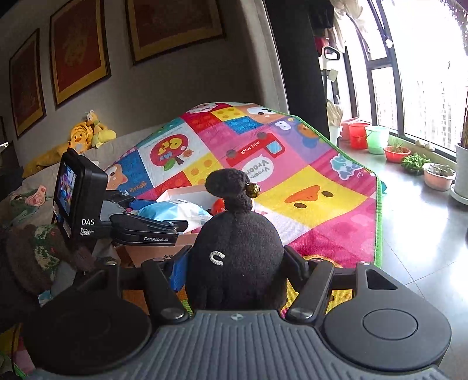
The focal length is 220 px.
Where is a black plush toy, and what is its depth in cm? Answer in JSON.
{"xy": [234, 269], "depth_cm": 10.1}
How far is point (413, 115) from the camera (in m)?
1.797
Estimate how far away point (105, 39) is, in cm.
114.1
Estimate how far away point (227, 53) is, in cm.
121.2
